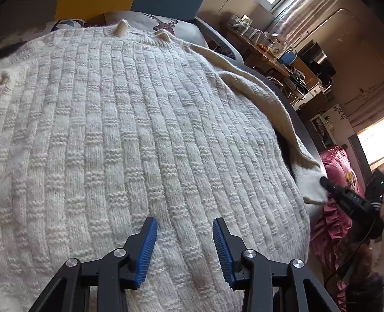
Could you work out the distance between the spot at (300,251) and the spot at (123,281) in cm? 25.7 cm
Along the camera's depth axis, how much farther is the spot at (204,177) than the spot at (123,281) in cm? 10.9 cm
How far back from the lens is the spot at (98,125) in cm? 13.3 cm
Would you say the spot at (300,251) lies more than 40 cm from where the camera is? No
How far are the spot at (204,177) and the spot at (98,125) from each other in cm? 11.4 cm
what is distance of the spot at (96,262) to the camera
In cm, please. 6.2 cm
